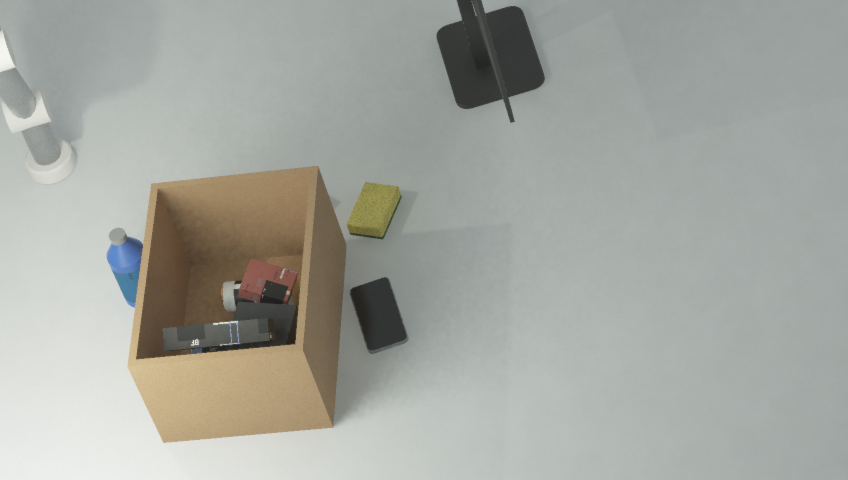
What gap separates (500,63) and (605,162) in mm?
325

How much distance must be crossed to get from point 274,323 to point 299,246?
0.28 metres

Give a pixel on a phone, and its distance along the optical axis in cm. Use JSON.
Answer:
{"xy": [378, 315], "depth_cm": 510.0}

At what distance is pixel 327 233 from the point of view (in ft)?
16.67

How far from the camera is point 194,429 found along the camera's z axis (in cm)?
499.5

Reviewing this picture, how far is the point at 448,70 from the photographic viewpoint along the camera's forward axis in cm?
543.6

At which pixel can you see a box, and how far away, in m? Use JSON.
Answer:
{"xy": [267, 283], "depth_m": 5.083}

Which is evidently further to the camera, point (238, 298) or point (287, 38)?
point (287, 38)

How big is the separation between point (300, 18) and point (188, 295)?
26.71 inches

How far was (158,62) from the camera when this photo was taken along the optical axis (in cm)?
562.2

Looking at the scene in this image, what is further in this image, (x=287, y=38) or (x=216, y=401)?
(x=287, y=38)

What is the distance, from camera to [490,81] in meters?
5.40

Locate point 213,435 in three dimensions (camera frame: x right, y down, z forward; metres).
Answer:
(-0.359, 0.334, 5.007)

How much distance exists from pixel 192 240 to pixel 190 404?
39.0cm

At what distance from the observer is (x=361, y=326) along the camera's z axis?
5.09 m

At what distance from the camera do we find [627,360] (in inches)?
194.33

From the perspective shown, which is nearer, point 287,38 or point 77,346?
point 77,346

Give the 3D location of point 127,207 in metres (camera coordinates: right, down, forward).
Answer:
(-0.546, -0.060, 5.398)

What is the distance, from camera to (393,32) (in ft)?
18.18
